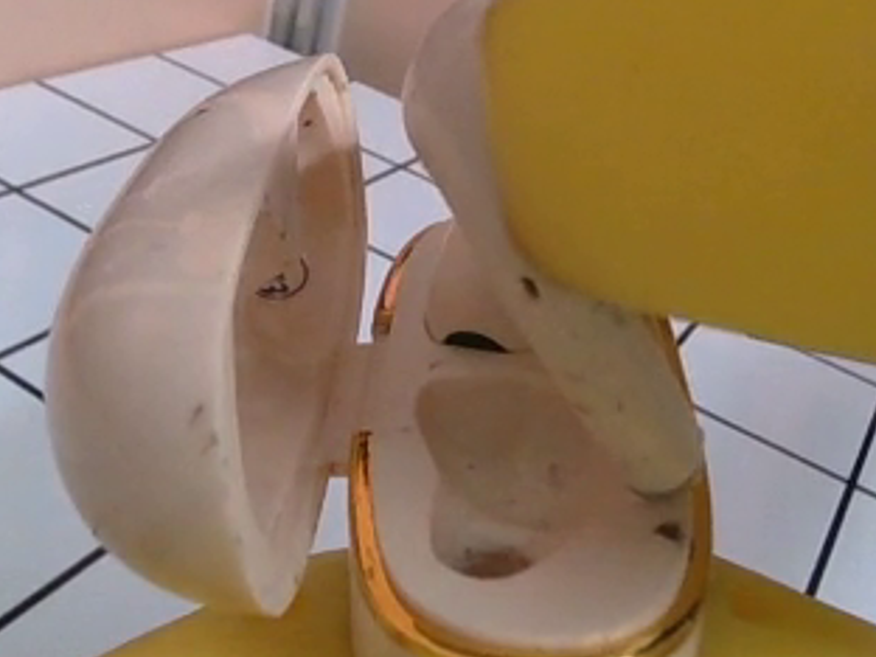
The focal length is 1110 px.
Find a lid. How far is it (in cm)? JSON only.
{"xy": [200, 349], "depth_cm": 5.9}
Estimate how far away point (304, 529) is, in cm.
7.4
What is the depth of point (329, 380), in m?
0.088
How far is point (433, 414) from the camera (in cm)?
7.5
